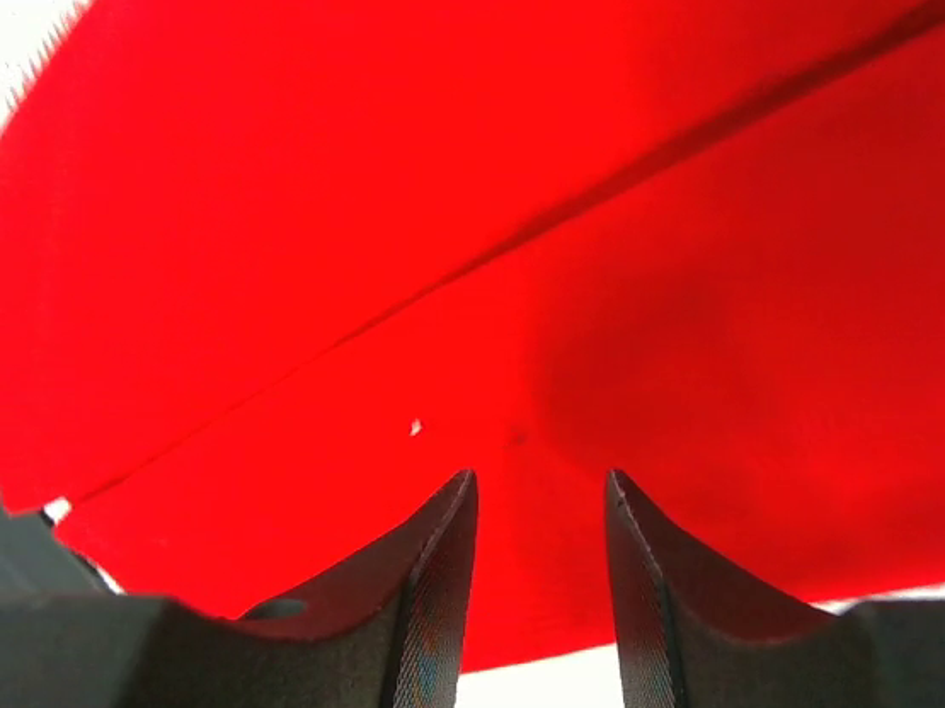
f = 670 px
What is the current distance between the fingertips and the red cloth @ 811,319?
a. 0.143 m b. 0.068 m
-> b. 0.068 m
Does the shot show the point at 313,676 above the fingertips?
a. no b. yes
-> a. no
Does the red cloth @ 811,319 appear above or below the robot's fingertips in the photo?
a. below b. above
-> b. above
